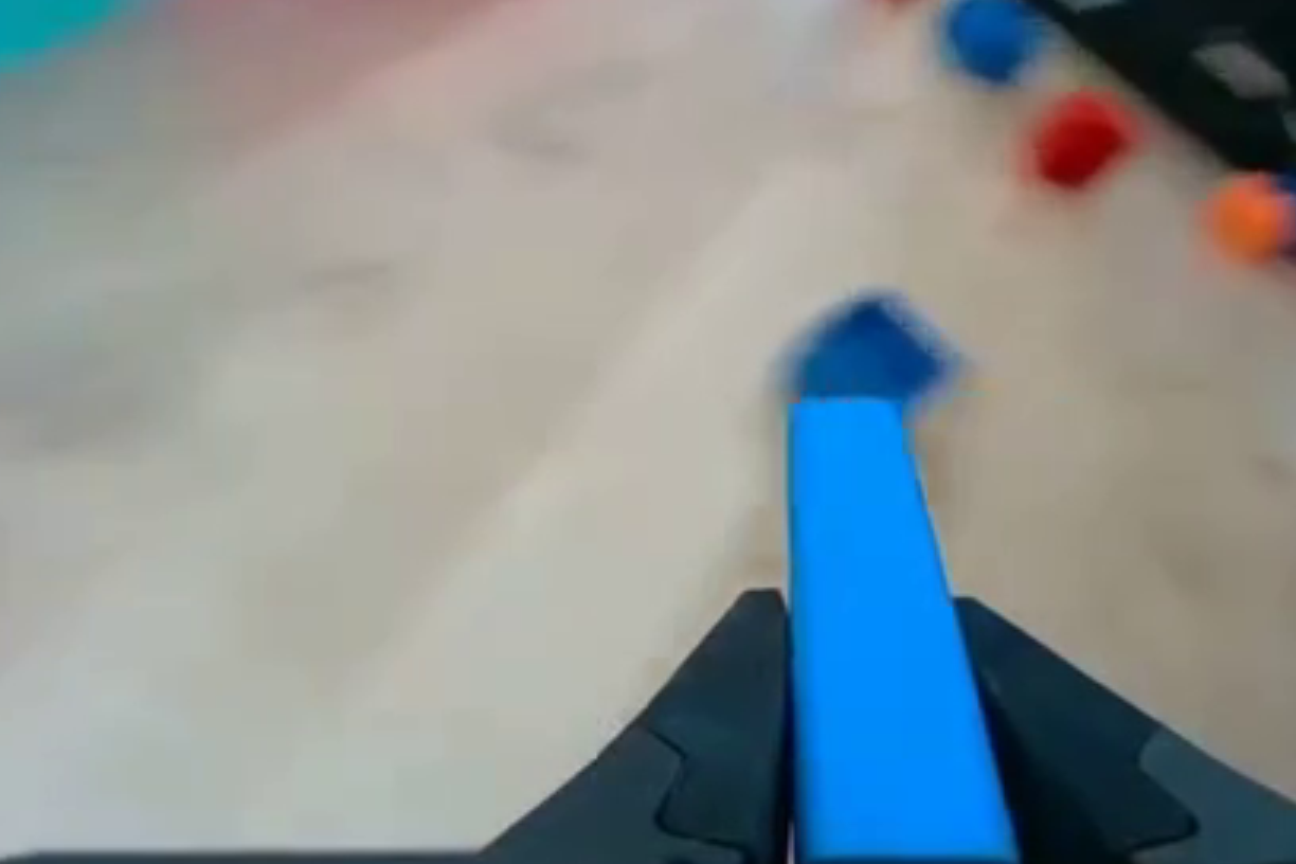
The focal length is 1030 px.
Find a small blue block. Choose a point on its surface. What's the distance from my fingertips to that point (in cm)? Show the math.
Where the fingertips would meet: pixel (853, 657), depth ~ 11.0 cm
Small blue block: pixel (986, 23), depth ~ 43.2 cm
Ahead = object depth - fingertip depth = 43.2 - 11.0 = 32.2 cm
Right of the fingertips ~ 8.6 cm
Down from the fingertips ~ -21.0 cm
Straight-line distance = sqrt(ahead**2 + right**2 + down**2) = sqrt(32.2**2 + 8.6**2 + (-21.0)**2) = 39.4 cm
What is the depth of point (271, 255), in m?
0.222
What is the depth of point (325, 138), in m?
0.248
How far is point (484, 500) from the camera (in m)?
0.215
